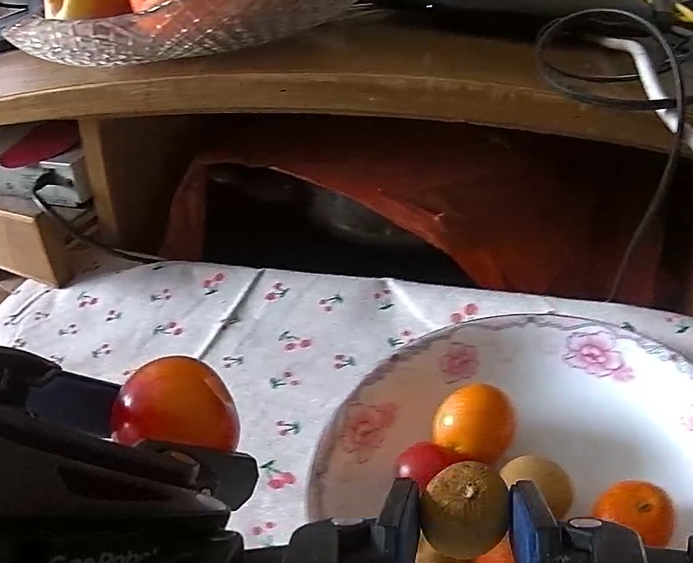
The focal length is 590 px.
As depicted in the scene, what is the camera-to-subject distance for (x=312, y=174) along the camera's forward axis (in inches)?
14.94

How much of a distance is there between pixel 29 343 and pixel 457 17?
0.334m

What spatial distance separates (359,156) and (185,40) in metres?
0.145

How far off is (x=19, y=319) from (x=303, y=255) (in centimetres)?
20.7

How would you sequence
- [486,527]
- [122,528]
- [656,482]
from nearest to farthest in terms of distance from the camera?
[122,528], [486,527], [656,482]

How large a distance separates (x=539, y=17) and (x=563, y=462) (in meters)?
0.258

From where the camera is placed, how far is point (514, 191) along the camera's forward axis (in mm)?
365

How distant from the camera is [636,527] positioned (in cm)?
17.3

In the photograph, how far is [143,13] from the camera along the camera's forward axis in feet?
0.840

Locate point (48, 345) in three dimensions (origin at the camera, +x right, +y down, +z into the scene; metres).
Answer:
(-0.188, 0.034, 0.334)

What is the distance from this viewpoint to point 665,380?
0.231 metres

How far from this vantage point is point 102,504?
0.289 ft

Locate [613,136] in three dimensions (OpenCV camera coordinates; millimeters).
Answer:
(116, -68, 239)

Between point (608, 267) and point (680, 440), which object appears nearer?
point (680, 440)

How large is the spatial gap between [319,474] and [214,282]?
0.184 meters

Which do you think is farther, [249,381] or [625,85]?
[249,381]

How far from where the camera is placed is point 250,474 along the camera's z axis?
178mm

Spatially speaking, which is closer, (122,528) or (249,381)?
(122,528)

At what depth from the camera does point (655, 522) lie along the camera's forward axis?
0.173 m

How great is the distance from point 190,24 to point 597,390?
0.263 metres

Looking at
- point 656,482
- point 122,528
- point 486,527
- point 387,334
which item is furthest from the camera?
point 387,334

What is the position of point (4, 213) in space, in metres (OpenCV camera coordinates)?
(-0.249, -0.056, 0.372)

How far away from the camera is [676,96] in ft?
0.724
